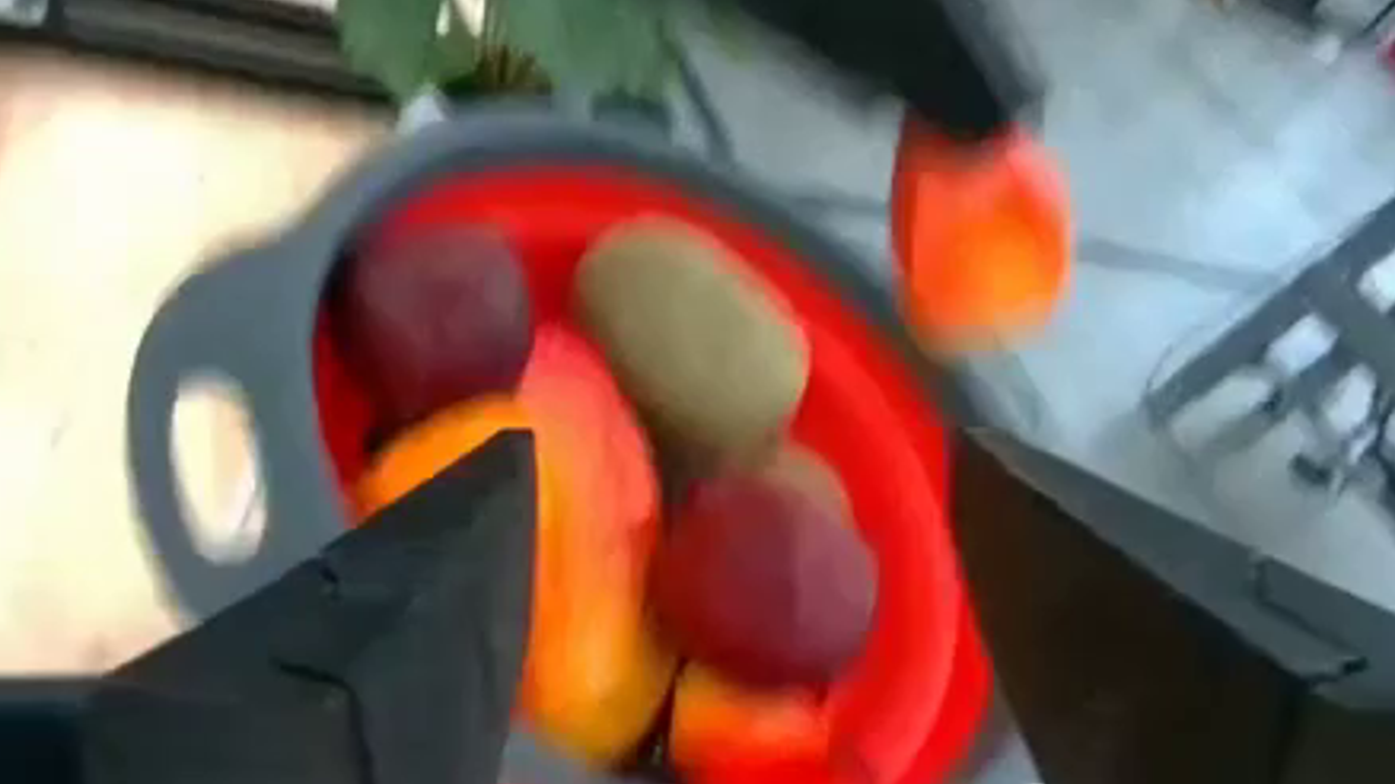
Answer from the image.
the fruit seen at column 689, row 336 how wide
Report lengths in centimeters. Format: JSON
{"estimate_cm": 4.9}
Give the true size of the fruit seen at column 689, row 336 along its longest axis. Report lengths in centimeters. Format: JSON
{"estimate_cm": 7.3}
